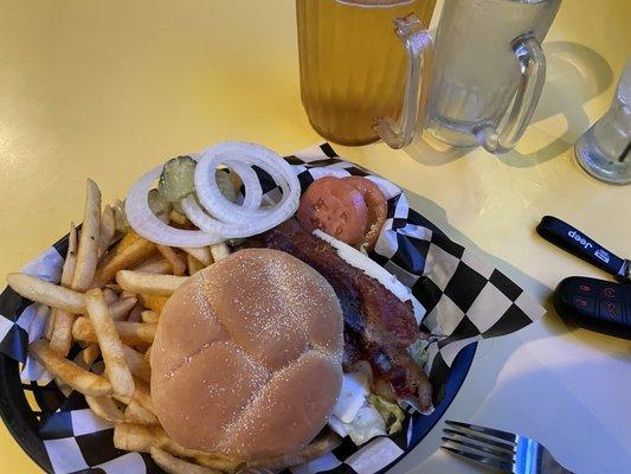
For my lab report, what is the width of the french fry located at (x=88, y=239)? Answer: 11 millimetres
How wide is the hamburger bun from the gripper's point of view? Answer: 110 millimetres
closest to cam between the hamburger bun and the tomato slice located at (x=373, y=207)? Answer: The hamburger bun
